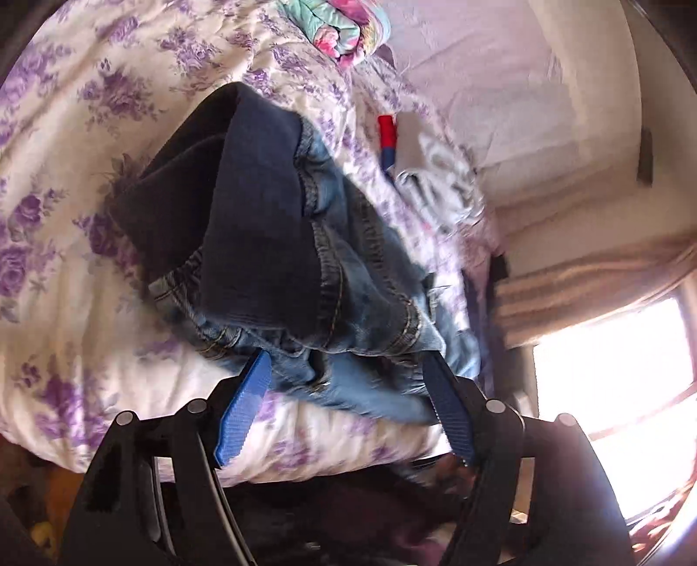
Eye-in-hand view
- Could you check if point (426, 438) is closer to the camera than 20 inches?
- yes
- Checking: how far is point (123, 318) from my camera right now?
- 3.2 inches
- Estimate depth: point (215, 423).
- 2.6 inches
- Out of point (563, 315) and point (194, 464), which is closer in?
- point (194, 464)
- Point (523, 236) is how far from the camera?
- 43.9 inches
